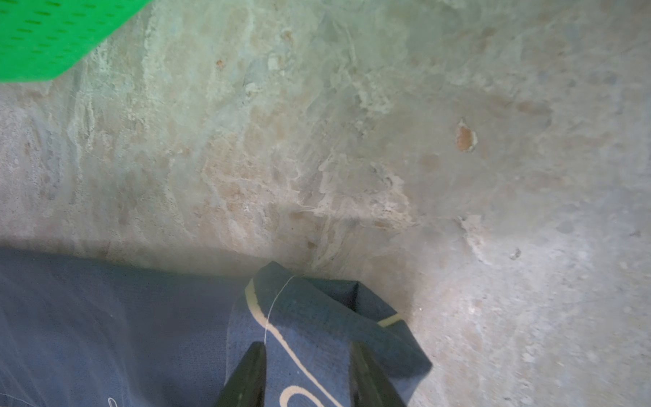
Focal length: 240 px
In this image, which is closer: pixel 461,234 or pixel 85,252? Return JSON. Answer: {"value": "pixel 461,234"}
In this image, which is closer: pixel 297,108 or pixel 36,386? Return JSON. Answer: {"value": "pixel 297,108"}
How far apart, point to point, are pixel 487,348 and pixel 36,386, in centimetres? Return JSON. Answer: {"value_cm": 49.0}
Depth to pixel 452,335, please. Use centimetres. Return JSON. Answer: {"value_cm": 13.5}
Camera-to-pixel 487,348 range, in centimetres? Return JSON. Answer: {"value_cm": 13.2}
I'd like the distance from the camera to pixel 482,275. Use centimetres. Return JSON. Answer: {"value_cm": 12.4}
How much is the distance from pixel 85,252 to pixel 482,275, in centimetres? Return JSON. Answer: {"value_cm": 29.2}
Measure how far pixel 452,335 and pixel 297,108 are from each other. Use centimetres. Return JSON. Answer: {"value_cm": 13.9}
